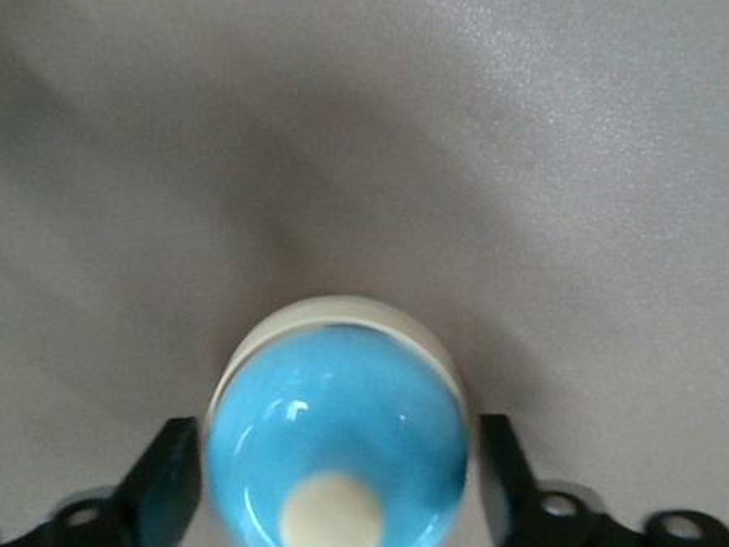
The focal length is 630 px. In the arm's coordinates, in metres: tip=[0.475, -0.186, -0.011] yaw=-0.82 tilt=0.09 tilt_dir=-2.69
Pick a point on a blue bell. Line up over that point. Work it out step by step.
Blue bell: at (340, 452)
Where the gripper would land: (337, 438)
Offset right in the image ≈ 0.005 m
Offset up in the image ≈ 0.023 m (measured in the arm's xy plane; from this camera angle, the point appears below the landing spot)
Image right, in the arm's axes = (cos(yaw), sin(yaw)) = (cos(-0.82), sin(-0.82)) = (0.682, -0.731)
Image up, in the arm's axes = (-sin(yaw), cos(yaw)) = (0.731, 0.682)
Move = offset right × image right + offset up × image up = 0.005 × (0.682, -0.731) + 0.023 × (0.731, 0.682) = (0.020, 0.012) m
New position = tip + move = (0.475, -0.186) + (0.020, 0.012) = (0.495, -0.174) m
Length of the move = √(0.020² + 0.012²) = 0.023 m
Already lined up (within 0.02 m)? 0.023 ≥ 0.02, so no
